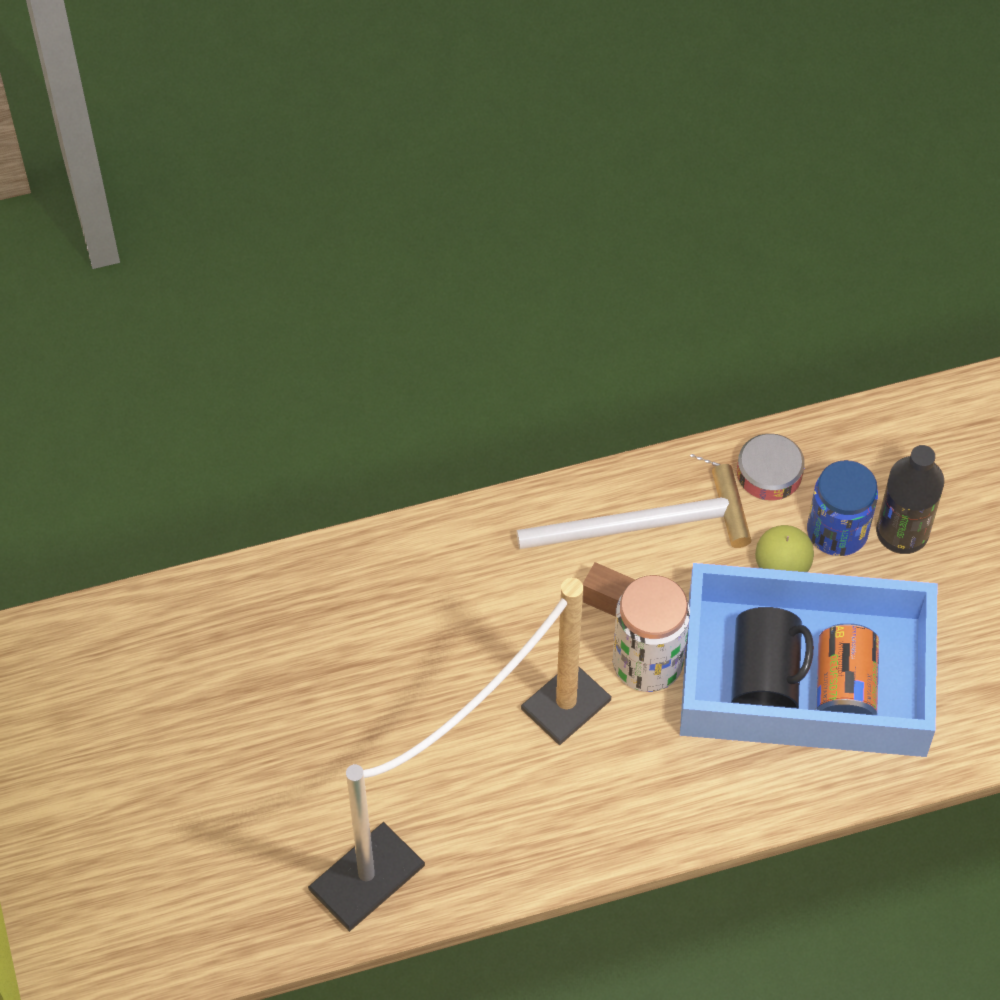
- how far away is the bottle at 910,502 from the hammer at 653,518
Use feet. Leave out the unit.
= 1.1
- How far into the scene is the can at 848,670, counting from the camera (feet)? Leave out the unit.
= 10.2
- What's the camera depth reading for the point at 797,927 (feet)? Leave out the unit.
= 12.8
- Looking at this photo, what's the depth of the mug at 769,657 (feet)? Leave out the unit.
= 10.2
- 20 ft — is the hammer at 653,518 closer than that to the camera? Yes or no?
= yes
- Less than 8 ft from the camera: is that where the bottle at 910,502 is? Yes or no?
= no
